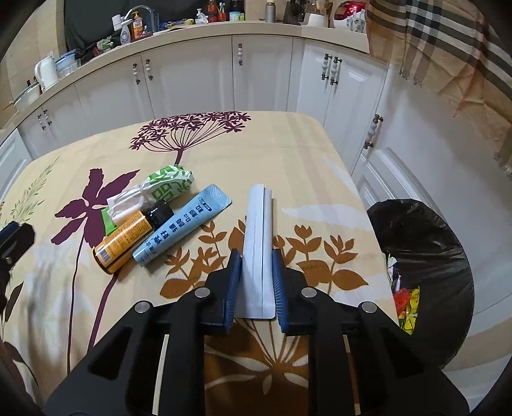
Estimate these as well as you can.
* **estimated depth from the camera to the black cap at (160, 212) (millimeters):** 132
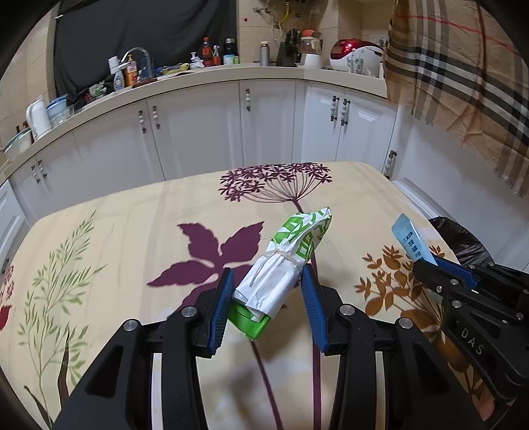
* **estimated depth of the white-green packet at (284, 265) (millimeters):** 110
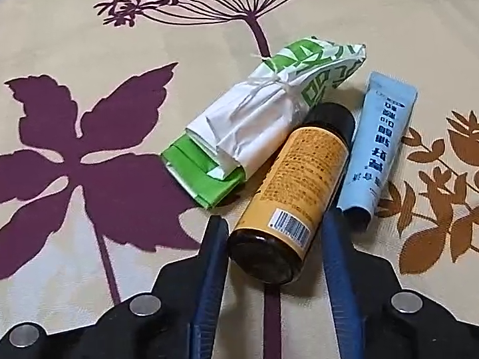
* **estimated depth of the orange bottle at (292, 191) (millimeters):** 122
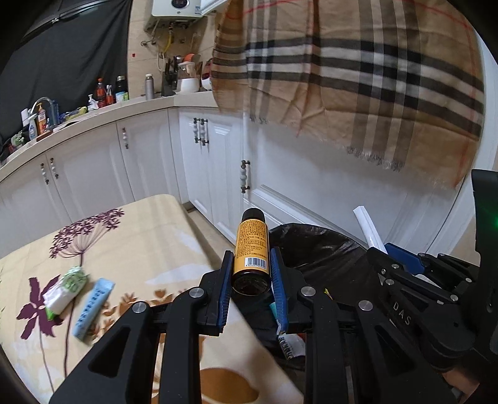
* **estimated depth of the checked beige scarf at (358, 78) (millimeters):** 213
